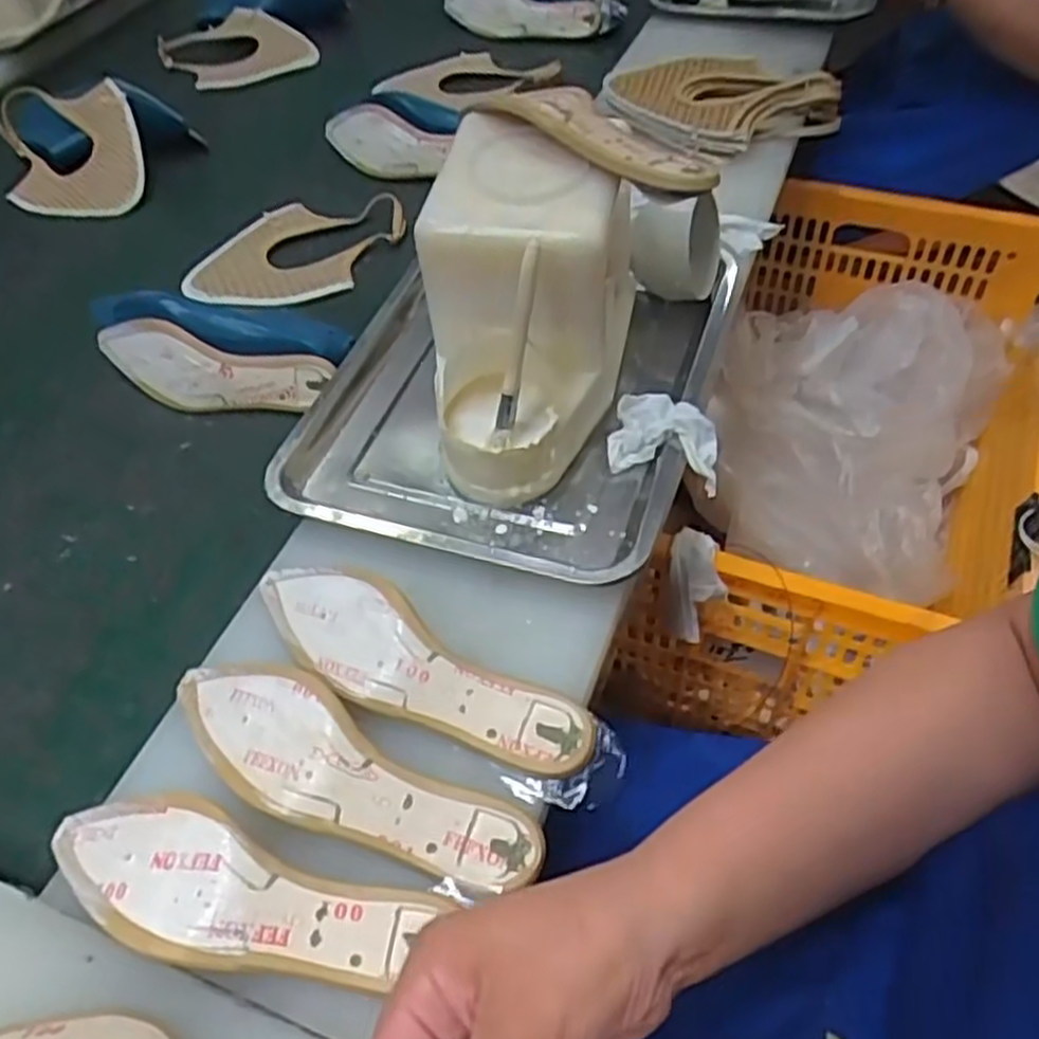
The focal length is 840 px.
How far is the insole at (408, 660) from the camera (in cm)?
51.7
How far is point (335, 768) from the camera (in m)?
0.459
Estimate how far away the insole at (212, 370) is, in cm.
75.8
